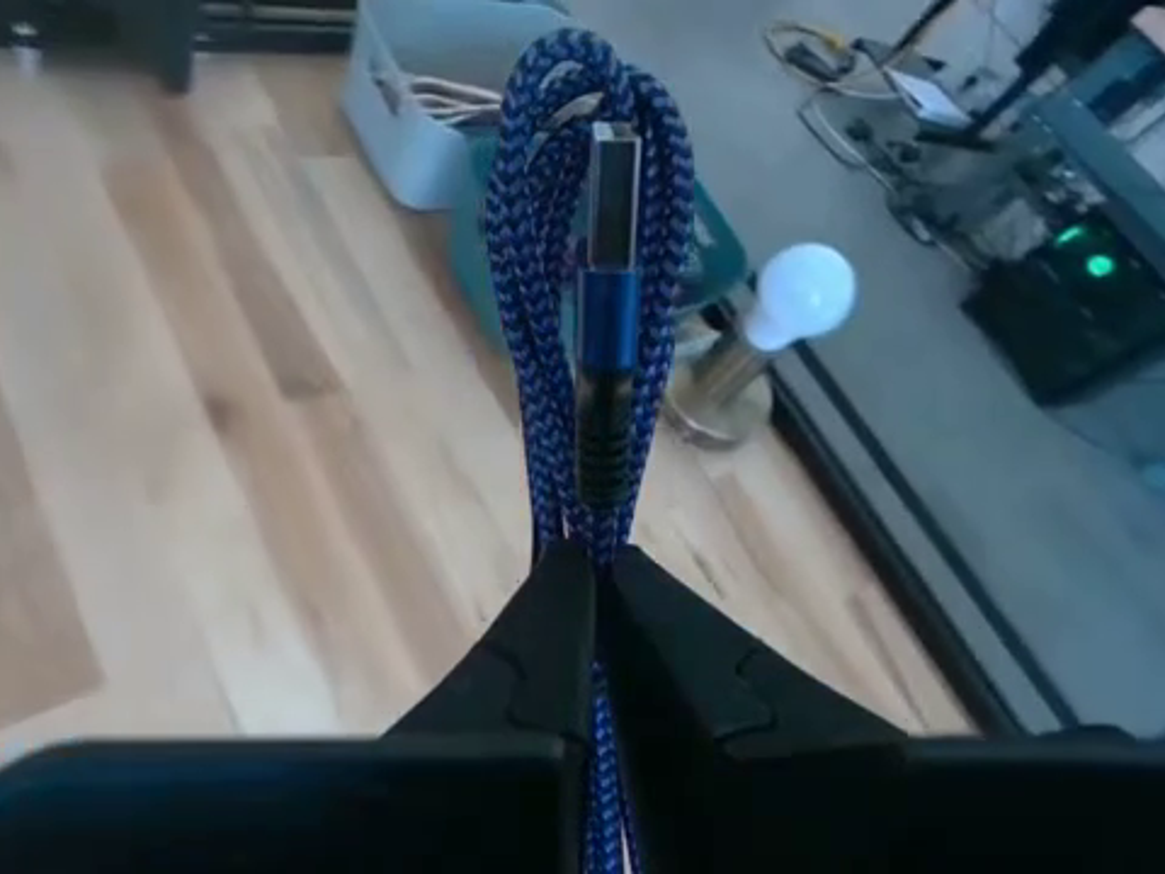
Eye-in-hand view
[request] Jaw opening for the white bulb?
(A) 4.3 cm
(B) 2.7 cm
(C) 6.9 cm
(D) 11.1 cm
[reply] (C)
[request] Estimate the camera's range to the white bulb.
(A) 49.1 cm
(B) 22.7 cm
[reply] (A)
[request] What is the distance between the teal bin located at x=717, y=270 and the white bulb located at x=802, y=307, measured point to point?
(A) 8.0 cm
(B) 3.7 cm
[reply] (A)
